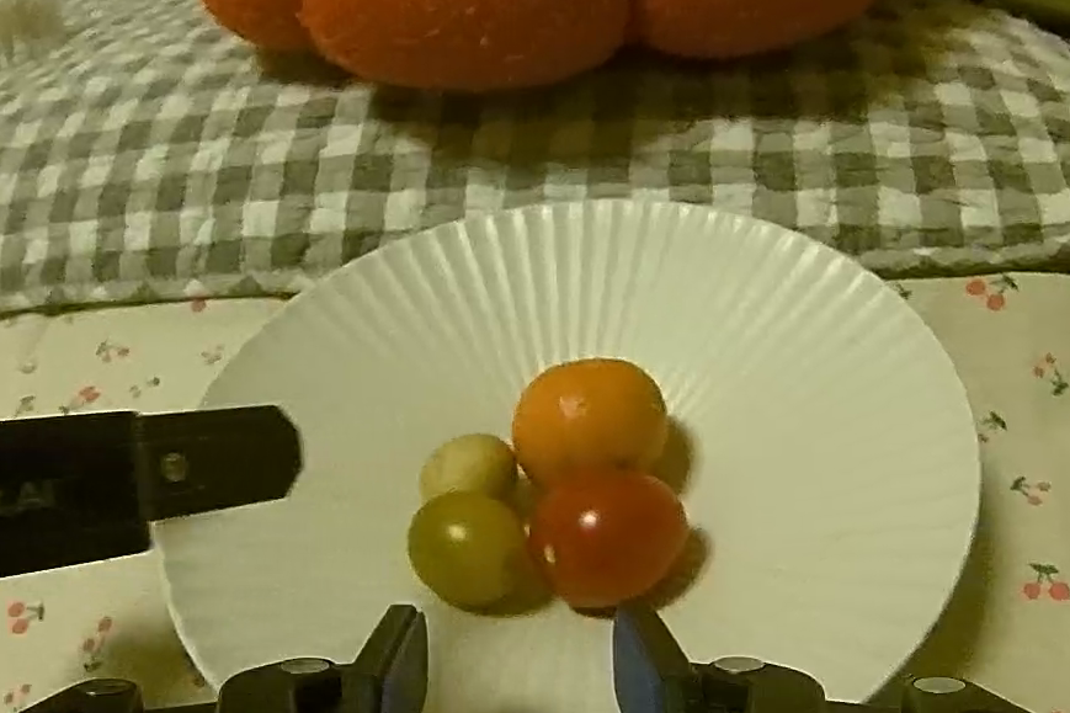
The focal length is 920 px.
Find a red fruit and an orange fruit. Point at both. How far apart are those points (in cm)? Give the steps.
Red fruit: at (605, 535), depth ≈ 21.3 cm
Orange fruit: at (584, 413), depth ≈ 23.8 cm
Difference in the image plane ≈ 2.8 cm
Depth difference = 23.8 - 21.3 = 2.5 cm
Straight-line distance = sqrt(difference in the image plane^2 + depth difference^2) = sqrt(2.8^2 + 2.5^2) = 3.8 cm
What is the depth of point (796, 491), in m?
0.232
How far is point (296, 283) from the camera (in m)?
0.347
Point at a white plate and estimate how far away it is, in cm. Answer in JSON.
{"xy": [830, 496], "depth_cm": 22.3}
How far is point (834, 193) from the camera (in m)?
0.309
